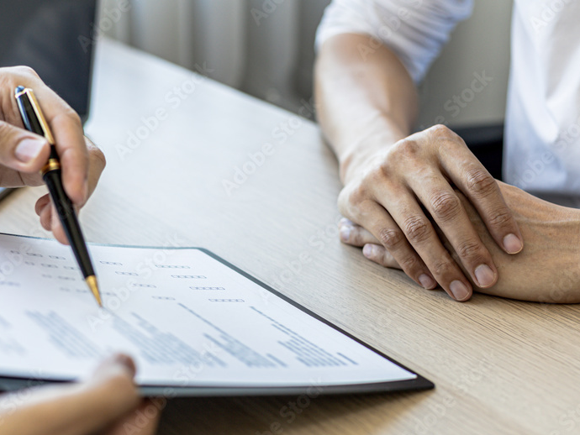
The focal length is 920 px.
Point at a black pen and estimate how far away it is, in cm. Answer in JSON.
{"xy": [56, 185], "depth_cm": 51.0}
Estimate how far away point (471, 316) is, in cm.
54.4
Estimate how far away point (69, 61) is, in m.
0.72
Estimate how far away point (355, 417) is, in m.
0.46
